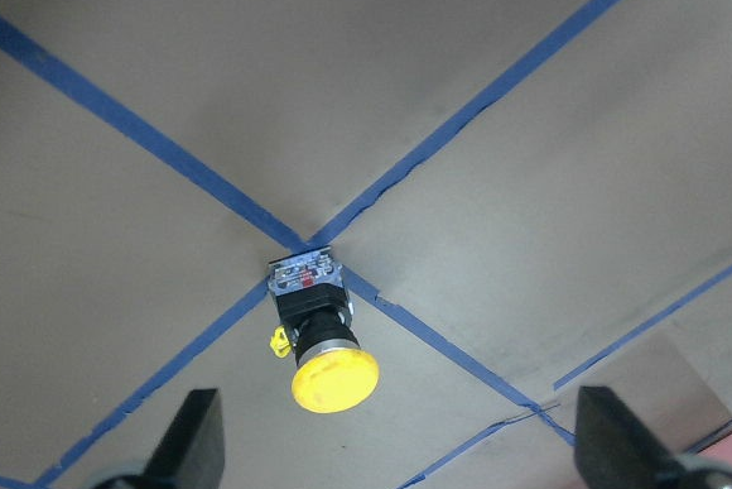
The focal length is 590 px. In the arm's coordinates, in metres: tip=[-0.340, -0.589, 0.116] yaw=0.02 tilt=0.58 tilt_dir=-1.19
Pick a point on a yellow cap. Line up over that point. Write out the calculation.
Yellow cap: pixel (335, 380)
Spot straight below the gripper: (317, 148)
Offset right in the image ≈ -0.010 m (as if seen from straight overhead; perspective puts the point's pixel right of the landing spot)
Offset up in the image ≈ -0.059 m
Image right, in the arm's axes = (cos(yaw), sin(yaw)) = (cos(0.02), sin(0.02)) = (1.000, 0.020)
Image up, in the arm's axes = (-sin(yaw), cos(yaw)) = (-0.020, 1.000)
Move = offset right · image right + offset up · image up = -0.010 · (1.000, 0.020) + (-0.059) · (-0.020, 1.000) = (-0.009, -0.059) m
Target = tip + move = (-0.340, -0.589) + (-0.009, -0.059) = (-0.349, -0.648) m
Length of the move = √((-0.009)² + (-0.059)²) = 0.060 m
Lined up to begin with (within 0.02 m)? 0.060 ≥ 0.02, so no
